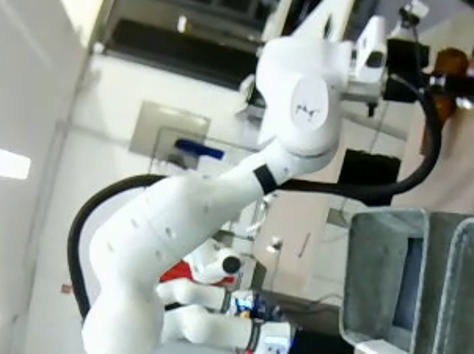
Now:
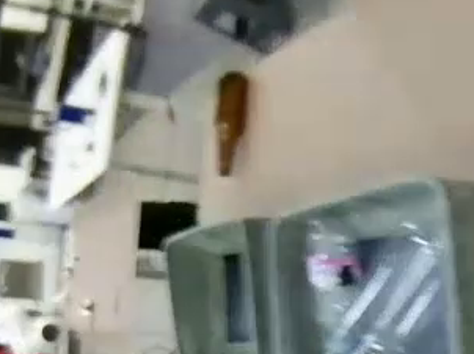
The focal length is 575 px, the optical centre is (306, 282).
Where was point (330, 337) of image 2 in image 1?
out of view
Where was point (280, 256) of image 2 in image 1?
[456, 261]
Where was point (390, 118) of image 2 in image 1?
out of view
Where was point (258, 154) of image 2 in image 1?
[463, 140]
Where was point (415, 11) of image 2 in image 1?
out of view
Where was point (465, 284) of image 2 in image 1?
out of view
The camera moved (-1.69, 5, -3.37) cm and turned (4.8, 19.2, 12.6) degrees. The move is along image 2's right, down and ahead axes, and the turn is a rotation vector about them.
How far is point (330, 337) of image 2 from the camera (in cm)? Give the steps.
In image 1: out of view, so can't triangulate
Depth by eye ~ 71.2 cm
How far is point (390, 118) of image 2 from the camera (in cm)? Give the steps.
In image 1: out of view, so can't triangulate
Depth by eye ~ 69.4 cm
